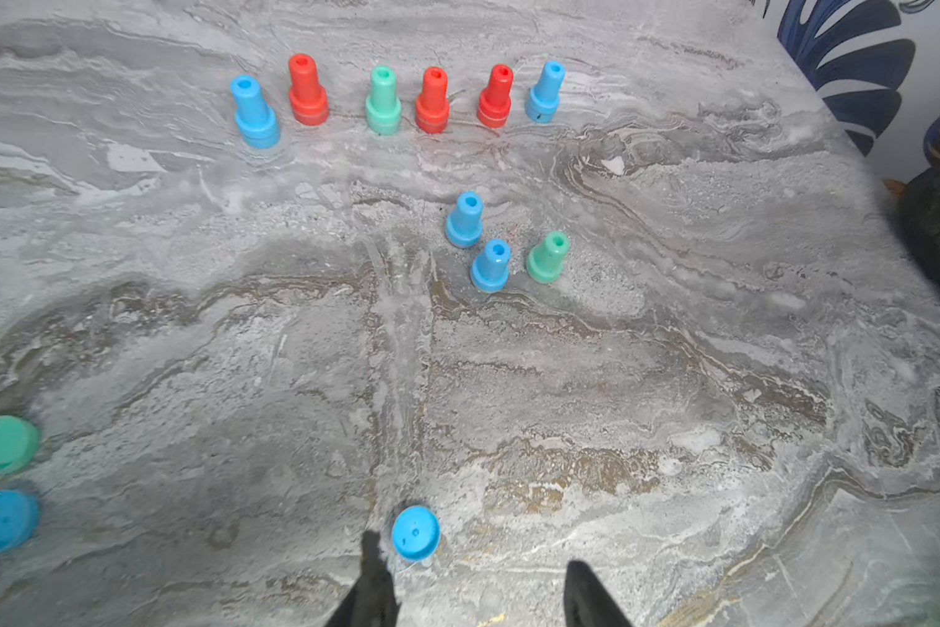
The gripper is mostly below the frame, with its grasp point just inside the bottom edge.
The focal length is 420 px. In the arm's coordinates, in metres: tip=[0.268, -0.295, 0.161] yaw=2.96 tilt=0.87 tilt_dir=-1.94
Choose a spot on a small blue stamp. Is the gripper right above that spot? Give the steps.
Small blue stamp: at (415, 532)
Going straight down, the gripper lands at: (421, 552)
Offset right in the picture ~ -0.004 m
Offset up in the picture ~ 0.008 m
Picture right, in the arm's axes = (cos(yaw), sin(yaw)) = (cos(2.96), sin(2.96)) = (-0.984, 0.181)
Picture up, in the arm's axes = (-sin(yaw), cos(yaw)) = (-0.181, -0.984)
Move = offset right * picture right + offset up * picture up = -0.004 * (-0.984, 0.181) + 0.008 * (-0.181, -0.984) = (0.002, -0.009) m
New position = tip + move = (0.268, -0.295) + (0.002, -0.009) = (0.270, -0.304) m
Distance to move = sqrt(0.002**2 + (-0.009)**2) = 0.009 m
Lined up (within 0.02 m)? 0.009 < 0.02, so yes
